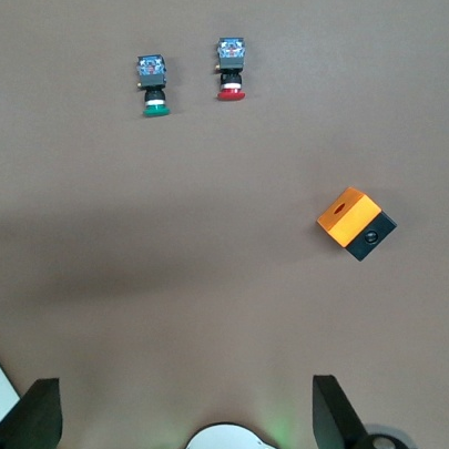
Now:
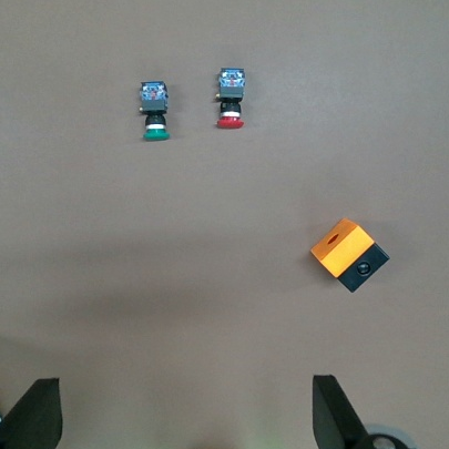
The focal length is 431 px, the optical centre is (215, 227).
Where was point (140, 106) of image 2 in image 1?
[138, 82]
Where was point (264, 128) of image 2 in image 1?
[266, 98]
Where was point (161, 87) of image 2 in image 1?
[158, 60]
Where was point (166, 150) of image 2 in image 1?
[167, 125]
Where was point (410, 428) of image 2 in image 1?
[418, 388]
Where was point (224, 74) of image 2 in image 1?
[223, 44]
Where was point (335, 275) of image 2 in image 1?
[342, 245]
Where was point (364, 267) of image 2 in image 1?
[371, 236]
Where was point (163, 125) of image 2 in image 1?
[163, 100]
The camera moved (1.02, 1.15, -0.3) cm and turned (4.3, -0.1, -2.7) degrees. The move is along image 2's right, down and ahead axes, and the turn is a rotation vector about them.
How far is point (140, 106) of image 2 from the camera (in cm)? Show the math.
In image 1: (138, 82)
Lens distortion: small
Corrected for the turn = (138, 82) rotated by (-4.3, 0.1, 2.7) degrees = (146, 114)
Parallax in y = 114 − 106 = 8 px, too small to triangulate
Depth ≈ 63.0 cm
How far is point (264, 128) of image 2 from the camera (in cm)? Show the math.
In image 1: (266, 98)
Lens distortion: small
Corrected for the turn = (266, 98) rotated by (-4.3, 0.1, 2.7) degrees = (271, 135)
Parallax in x = 271 − 264 = 7 px, too small to triangulate
Depth ≈ 63.0 cm
